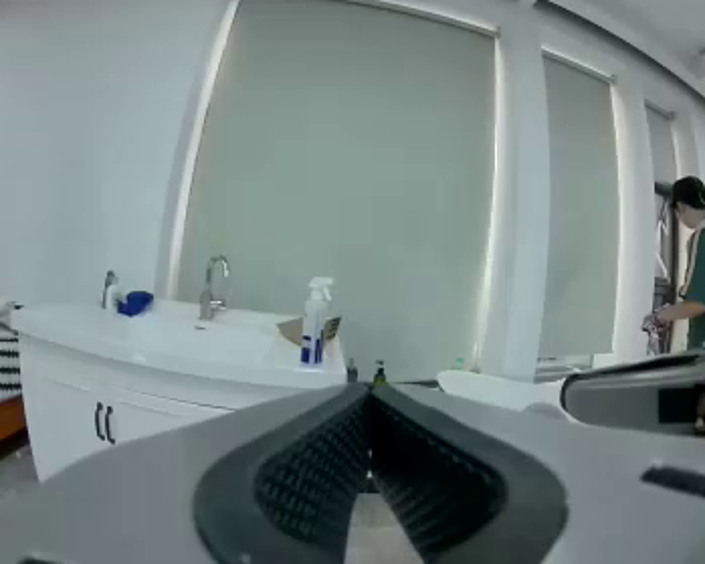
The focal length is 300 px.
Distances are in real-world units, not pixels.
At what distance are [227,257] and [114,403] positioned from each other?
0.778 m

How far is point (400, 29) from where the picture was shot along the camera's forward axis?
134.8 centimetres

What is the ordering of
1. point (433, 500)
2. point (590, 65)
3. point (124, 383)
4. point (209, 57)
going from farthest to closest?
point (590, 65) → point (209, 57) → point (124, 383) → point (433, 500)

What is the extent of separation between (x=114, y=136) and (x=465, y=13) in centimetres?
203.7

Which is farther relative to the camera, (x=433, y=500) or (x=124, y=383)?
(x=124, y=383)

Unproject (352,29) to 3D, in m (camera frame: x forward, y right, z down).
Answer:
(1.318, -0.014, -1.376)

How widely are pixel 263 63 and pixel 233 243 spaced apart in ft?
3.083

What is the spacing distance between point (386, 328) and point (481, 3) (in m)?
1.940

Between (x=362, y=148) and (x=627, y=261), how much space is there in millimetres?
1858

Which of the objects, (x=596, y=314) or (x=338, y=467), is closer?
(x=338, y=467)

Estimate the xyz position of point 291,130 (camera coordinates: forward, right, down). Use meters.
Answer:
(1.328, -0.299, -0.723)

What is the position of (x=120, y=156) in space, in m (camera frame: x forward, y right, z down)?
(1.072, -1.026, -0.514)

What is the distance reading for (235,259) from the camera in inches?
52.90

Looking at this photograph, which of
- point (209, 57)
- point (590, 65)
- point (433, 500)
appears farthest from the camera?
point (590, 65)

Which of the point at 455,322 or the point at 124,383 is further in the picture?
the point at 455,322

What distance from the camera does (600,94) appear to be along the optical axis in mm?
1518

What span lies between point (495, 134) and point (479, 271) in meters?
0.784

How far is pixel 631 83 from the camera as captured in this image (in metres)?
1.406

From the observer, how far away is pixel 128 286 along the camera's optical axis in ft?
3.670

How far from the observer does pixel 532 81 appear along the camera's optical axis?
128.4 cm

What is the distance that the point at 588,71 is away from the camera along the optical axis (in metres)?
1.495

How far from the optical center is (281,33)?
1.276 metres

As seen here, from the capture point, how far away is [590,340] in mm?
1587
